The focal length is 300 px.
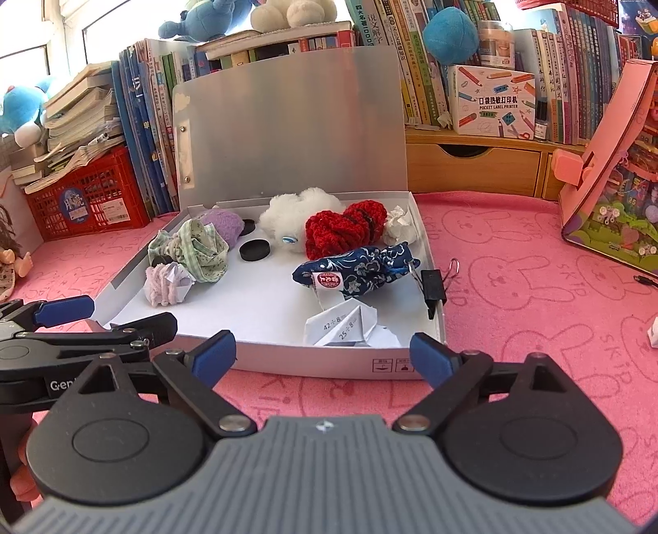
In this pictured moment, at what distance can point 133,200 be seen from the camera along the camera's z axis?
41.9 cm

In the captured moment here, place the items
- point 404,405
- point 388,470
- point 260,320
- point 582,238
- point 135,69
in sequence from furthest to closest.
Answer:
point 135,69, point 582,238, point 260,320, point 404,405, point 388,470

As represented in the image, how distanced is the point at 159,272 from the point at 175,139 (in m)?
0.225

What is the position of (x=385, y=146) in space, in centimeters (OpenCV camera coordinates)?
(7.1, -13.8, 34.4)

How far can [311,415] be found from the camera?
0.172m

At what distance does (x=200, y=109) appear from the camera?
362mm

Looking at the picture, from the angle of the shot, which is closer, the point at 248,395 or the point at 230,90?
the point at 248,395

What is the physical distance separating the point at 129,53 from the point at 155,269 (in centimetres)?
33.7

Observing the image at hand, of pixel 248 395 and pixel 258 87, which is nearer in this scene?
pixel 248 395

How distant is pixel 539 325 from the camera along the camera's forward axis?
0.660 ft

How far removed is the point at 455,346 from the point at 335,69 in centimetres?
32.8

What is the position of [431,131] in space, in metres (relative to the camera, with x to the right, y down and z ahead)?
(0.144, -0.177, 0.375)

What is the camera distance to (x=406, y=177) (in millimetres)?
350

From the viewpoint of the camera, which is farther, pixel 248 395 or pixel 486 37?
pixel 486 37

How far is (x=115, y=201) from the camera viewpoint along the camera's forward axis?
1.401ft

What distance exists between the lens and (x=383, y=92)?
0.321 meters

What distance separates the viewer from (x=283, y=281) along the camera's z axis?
0.283 meters

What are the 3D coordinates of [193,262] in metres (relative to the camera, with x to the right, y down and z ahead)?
(-0.123, 0.001, 0.267)

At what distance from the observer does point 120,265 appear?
0.351m

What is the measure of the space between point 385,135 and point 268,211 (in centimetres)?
16.5

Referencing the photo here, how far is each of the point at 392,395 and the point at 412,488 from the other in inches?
5.96

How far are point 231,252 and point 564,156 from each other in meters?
0.414

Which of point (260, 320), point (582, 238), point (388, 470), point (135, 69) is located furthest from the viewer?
point (135, 69)
